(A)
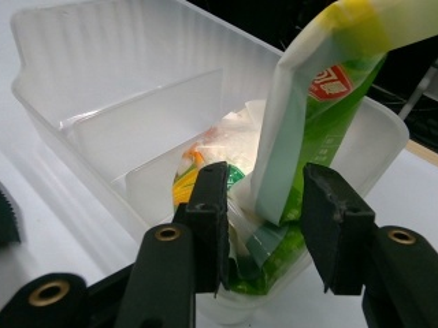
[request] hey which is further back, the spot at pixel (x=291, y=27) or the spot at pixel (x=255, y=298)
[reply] The spot at pixel (x=291, y=27)
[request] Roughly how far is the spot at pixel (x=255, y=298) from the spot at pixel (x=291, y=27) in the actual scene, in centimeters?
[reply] Approx. 156.8 cm
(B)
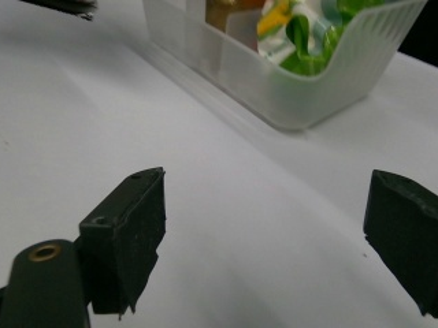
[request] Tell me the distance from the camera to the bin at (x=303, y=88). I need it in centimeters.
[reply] Approx. 19.1 cm
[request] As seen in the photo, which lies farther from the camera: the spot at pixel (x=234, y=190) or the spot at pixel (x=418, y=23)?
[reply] The spot at pixel (x=418, y=23)
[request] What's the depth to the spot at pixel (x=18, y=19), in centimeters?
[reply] Approx. 34.1 cm
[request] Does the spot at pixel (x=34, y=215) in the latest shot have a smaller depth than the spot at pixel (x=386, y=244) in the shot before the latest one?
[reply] No
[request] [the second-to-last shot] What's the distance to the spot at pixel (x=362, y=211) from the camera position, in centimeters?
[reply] Approx. 6.7 cm
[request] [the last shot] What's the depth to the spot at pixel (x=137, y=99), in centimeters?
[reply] Approx. 24.7 cm
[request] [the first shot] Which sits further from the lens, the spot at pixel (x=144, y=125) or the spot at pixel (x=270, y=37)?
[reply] The spot at pixel (x=270, y=37)
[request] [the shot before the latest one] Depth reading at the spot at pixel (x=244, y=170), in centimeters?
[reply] Approx. 13.7 cm
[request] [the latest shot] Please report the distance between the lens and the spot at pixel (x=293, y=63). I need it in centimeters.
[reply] Approx. 19.6 cm
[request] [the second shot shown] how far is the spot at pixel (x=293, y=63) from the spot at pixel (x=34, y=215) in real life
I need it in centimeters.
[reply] Approx. 17.9 cm
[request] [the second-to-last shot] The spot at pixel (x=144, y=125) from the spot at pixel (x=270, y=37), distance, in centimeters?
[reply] Approx. 124.1 cm
